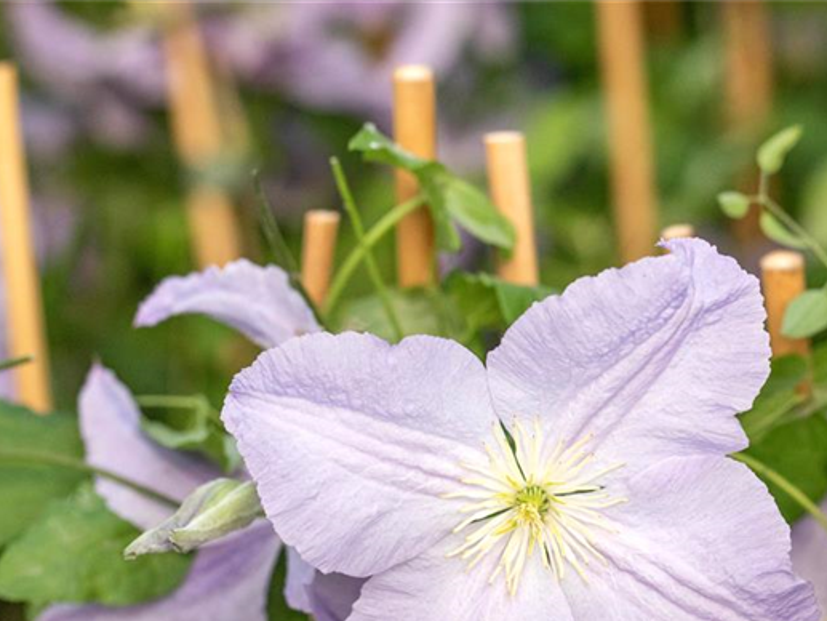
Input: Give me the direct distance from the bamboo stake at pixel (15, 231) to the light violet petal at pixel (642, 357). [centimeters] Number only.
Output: 23.5
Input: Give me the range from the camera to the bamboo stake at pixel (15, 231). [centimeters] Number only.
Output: 67.6
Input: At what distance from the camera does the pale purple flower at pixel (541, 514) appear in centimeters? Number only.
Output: 51.3
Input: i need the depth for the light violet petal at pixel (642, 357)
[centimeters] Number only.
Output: 50.0
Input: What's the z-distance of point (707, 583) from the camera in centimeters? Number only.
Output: 49.5
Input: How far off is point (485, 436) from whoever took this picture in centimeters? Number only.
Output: 50.9
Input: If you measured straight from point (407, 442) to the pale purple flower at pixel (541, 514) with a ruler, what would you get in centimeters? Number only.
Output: 3.0
